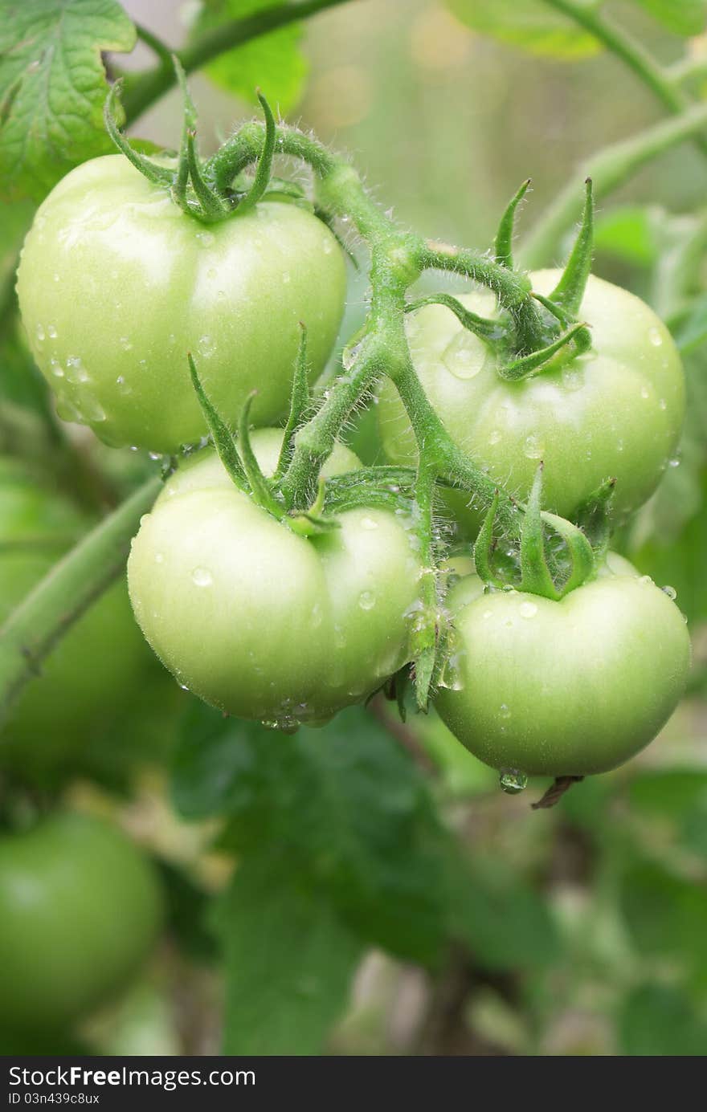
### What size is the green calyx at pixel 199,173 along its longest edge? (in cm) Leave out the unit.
5.2

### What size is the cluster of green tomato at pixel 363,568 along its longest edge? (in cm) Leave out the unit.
16.5

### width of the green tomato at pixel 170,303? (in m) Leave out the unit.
0.068

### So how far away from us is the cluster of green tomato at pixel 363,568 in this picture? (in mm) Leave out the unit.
333

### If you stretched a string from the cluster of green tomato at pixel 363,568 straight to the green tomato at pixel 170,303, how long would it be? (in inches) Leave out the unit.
2.7

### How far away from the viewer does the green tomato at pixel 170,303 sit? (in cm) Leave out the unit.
34.8

